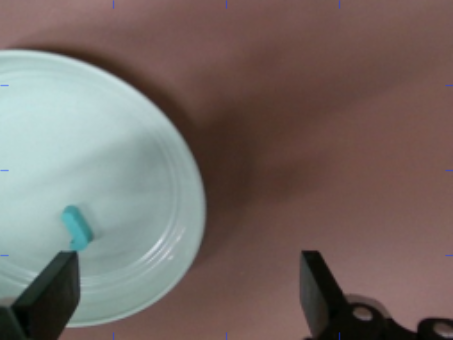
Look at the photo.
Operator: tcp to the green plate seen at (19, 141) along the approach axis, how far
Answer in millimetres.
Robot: 72 mm
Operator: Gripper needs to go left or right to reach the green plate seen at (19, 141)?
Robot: left
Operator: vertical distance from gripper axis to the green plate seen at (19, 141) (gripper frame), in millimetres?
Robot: 40 mm up
